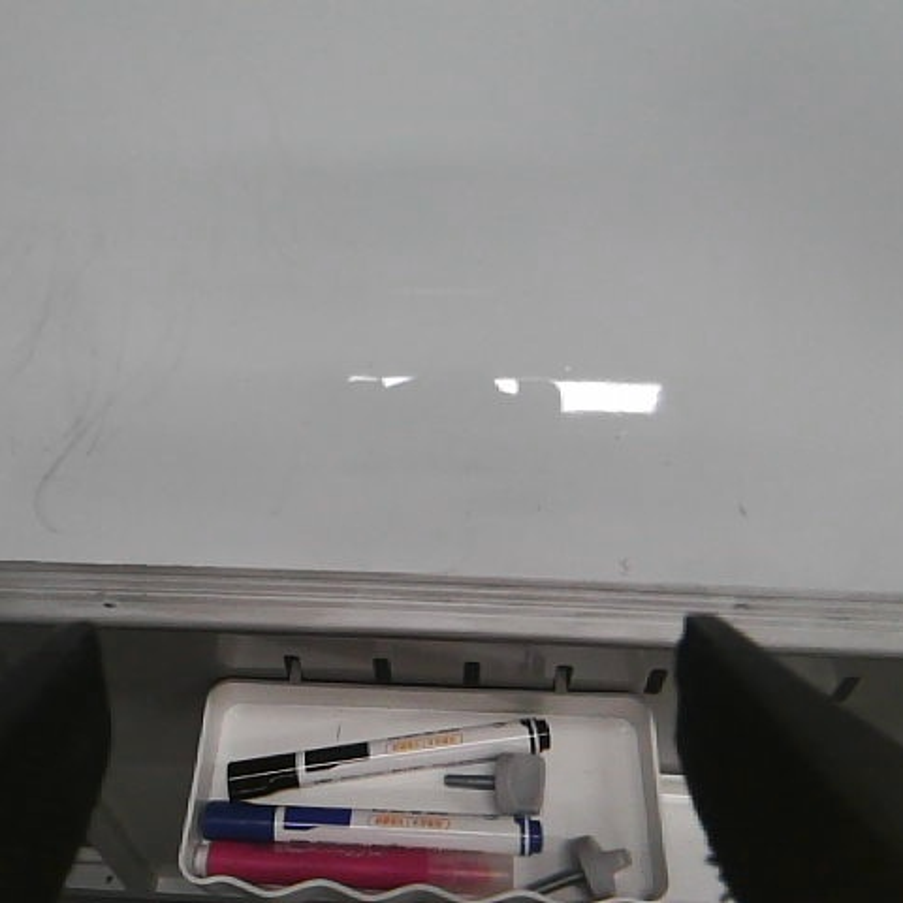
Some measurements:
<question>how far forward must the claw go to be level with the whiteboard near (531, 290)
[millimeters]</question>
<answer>It's 169 millimeters.</answer>
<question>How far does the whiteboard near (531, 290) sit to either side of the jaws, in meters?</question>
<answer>For the whiteboard near (531, 290): 0.042 meters right.</answer>
